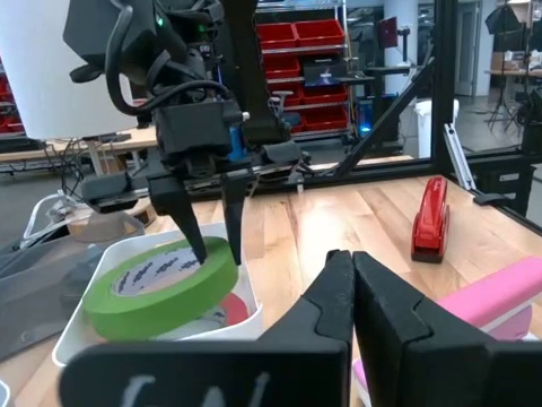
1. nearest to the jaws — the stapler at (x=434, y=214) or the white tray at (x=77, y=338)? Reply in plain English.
My pick is the white tray.
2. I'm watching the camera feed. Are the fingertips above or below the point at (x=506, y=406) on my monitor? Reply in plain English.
The fingertips appear above the point at (x=506, y=406) in the picture.
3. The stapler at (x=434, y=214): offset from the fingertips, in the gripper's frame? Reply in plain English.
Using the gripper's own axes, the move from the fingertips to the stapler at (x=434, y=214) is 13.9 cm right, 11.8 cm down and 35.4 cm forward.
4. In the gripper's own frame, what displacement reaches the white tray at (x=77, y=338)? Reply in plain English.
The gripper should go 18.4 cm left, 12.1 cm down and 11.4 cm forward.
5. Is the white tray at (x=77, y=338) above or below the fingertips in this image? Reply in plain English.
The white tray at (x=77, y=338) appears below the fingertips in the image.
